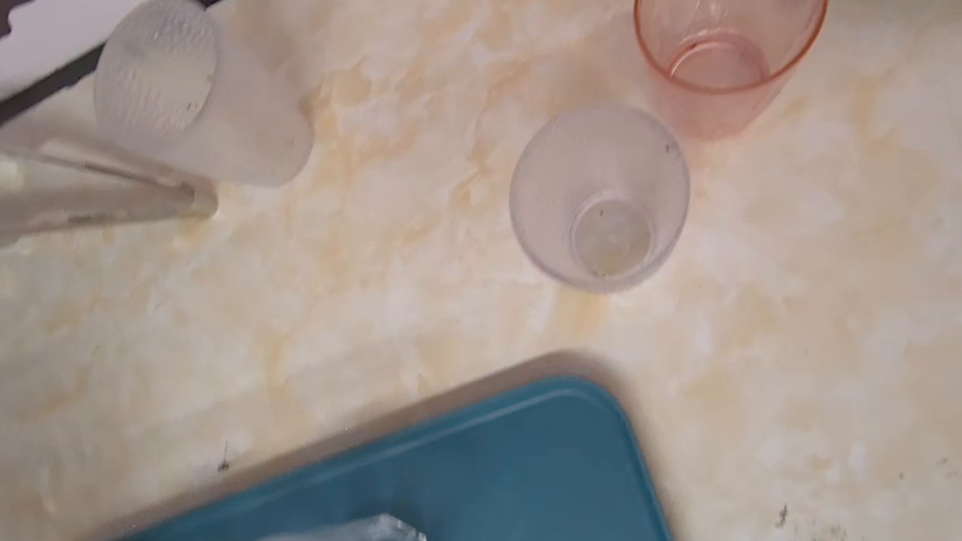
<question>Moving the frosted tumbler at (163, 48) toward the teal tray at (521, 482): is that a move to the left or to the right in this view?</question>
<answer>right</answer>
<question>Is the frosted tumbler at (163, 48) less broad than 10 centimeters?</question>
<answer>Yes.</answer>
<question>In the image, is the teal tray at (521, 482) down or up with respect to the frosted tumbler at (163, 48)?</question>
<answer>down</answer>
